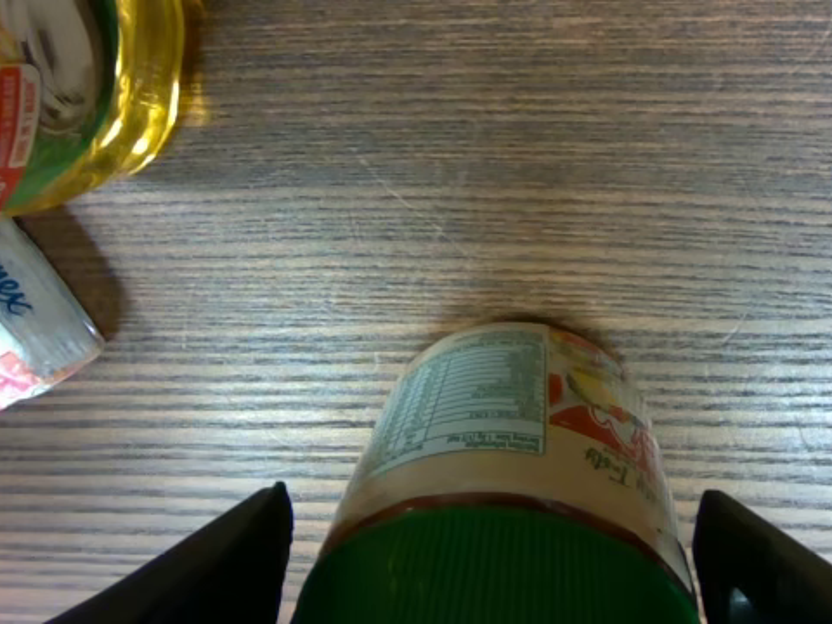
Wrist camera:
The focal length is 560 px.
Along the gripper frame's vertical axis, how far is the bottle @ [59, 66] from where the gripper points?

2.7 in up

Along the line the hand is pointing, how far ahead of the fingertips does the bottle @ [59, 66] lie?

0.9 in

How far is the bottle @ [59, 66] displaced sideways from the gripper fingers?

2.7 in left

